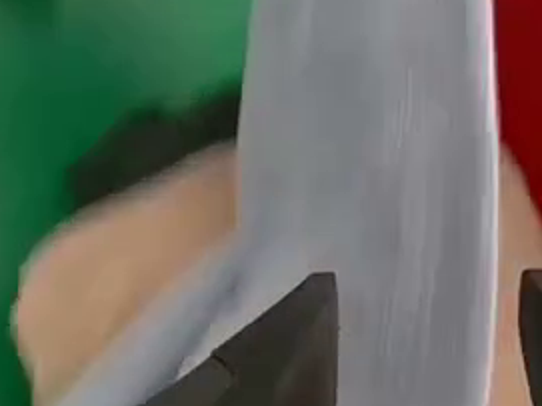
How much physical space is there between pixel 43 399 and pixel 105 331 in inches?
1.31

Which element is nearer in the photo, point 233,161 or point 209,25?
point 233,161

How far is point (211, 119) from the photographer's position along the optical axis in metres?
0.321

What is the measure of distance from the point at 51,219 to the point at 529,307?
278mm

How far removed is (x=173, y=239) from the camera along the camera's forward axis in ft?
0.942

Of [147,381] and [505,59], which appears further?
[505,59]

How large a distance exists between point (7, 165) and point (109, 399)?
135mm

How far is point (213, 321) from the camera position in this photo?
261 mm

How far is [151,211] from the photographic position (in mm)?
287

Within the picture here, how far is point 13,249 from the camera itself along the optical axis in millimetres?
319

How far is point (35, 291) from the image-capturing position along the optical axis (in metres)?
0.268

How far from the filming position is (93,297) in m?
0.273

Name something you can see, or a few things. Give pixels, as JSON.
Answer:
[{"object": "stretched band", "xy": [371, 205]}]

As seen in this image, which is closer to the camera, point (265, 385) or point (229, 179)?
point (265, 385)

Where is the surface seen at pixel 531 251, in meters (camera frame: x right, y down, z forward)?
(0.160, 0.029, 0.377)

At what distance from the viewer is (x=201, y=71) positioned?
0.407 meters

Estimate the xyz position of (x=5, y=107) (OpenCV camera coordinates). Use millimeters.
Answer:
(-128, -47, 339)

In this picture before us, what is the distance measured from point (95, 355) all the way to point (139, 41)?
0.643ft
